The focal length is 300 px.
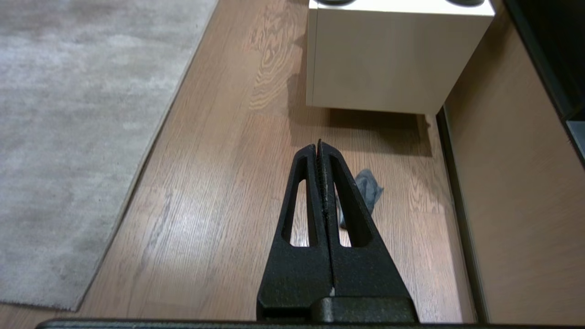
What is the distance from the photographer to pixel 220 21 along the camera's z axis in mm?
1289

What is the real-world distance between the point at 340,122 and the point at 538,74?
53.3cm

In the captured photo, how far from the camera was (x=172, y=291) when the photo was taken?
705 millimetres

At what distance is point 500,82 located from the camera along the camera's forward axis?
656mm

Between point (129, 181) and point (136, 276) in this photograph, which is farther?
point (129, 181)

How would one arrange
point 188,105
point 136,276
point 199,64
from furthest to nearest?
point 199,64, point 188,105, point 136,276

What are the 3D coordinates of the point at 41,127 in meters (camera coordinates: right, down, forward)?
(-0.826, -0.120, 0.973)

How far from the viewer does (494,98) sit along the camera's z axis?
675 millimetres

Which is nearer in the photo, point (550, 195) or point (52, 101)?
point (550, 195)

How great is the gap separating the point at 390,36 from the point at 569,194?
447mm

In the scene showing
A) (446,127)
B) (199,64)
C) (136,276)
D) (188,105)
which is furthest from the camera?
(199,64)

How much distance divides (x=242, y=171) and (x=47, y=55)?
0.982 metres

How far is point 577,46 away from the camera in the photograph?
0.479 metres

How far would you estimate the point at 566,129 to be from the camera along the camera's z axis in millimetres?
461

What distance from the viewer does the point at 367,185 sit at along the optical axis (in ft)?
2.563

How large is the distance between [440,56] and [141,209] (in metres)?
0.868

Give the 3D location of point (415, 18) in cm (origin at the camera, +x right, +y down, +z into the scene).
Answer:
(26.4, -30.8, 62.3)

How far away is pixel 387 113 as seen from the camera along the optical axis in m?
1.003

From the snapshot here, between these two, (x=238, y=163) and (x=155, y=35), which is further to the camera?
(x=155, y=35)

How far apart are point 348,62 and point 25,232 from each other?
0.950 m

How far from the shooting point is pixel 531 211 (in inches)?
20.81

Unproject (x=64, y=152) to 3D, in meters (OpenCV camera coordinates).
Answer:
(-0.708, -0.035, 0.917)

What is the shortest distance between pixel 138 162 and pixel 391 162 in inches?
30.22
